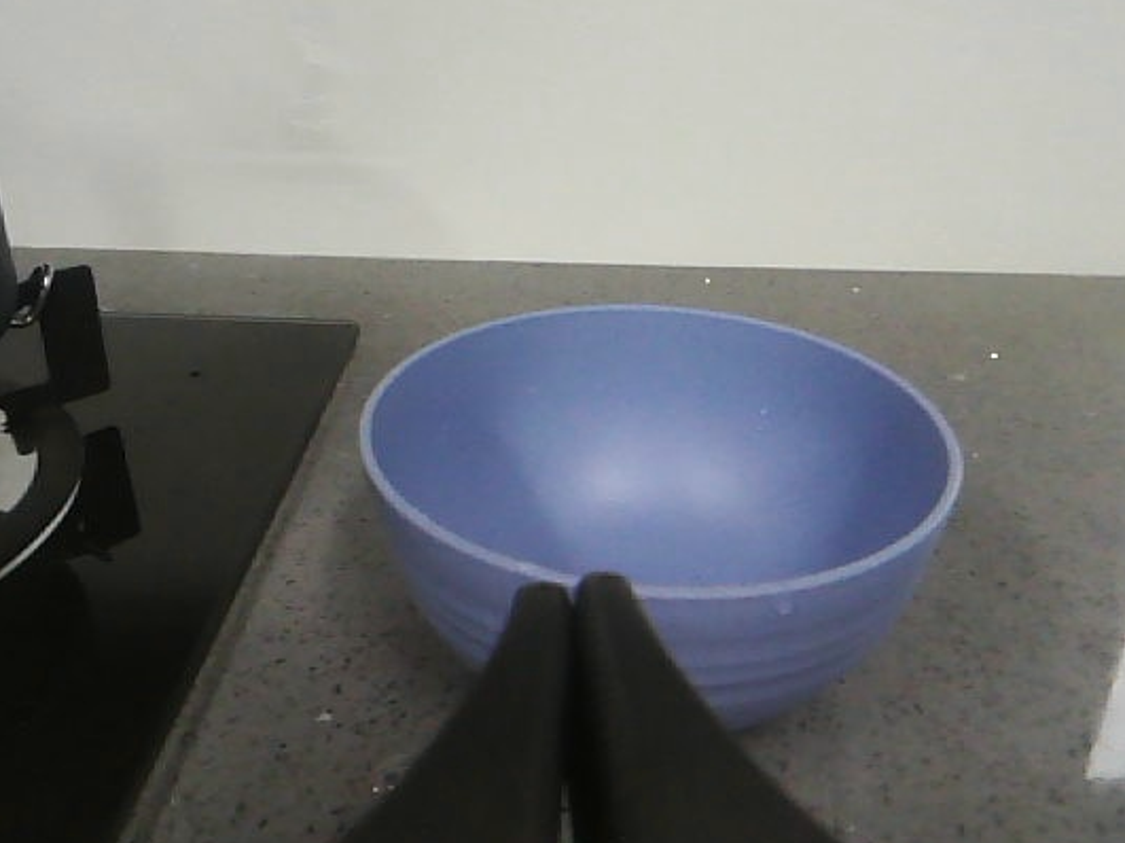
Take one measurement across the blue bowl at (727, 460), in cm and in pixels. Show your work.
Physical span ≈ 13.5 cm
Edges: (361, 431), (921, 565)
Span in pixels = sqrt((921 - 361)^2 + (565 - 431)^2) = 576 px
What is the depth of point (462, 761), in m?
0.078
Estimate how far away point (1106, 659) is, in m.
0.300
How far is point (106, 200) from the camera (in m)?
0.569
